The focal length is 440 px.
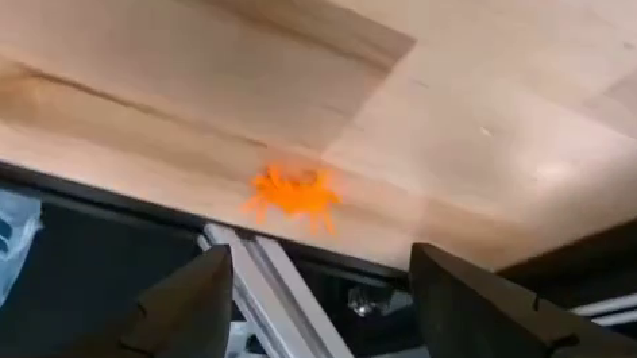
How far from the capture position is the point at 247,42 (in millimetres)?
82

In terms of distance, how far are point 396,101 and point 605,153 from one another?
0.048 metres

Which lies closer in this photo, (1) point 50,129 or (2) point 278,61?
(2) point 278,61

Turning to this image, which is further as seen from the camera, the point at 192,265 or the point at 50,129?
the point at 50,129

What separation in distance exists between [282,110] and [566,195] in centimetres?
7.5

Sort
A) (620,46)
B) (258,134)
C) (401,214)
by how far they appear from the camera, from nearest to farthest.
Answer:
(620,46) < (258,134) < (401,214)

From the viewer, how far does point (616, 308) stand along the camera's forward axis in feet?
0.447

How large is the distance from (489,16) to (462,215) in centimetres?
6.9

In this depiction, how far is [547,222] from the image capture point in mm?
127

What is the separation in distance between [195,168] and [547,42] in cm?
8.9

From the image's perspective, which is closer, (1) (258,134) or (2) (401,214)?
(1) (258,134)

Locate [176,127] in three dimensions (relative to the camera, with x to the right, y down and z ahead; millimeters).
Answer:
(-36, -13, 107)

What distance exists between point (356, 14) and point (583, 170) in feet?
0.223

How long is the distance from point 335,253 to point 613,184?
89 millimetres

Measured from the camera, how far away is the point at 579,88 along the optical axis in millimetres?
84

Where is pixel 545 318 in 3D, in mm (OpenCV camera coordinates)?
(35, 21, 69)

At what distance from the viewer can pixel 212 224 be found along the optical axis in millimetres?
153

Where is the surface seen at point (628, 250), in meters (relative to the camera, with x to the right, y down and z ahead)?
(0.089, 0.021, 0.131)

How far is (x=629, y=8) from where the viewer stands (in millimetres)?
70

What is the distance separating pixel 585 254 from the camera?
13.9cm

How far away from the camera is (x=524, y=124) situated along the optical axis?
94 mm

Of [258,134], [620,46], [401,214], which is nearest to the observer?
[620,46]

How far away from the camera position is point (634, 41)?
7.5cm
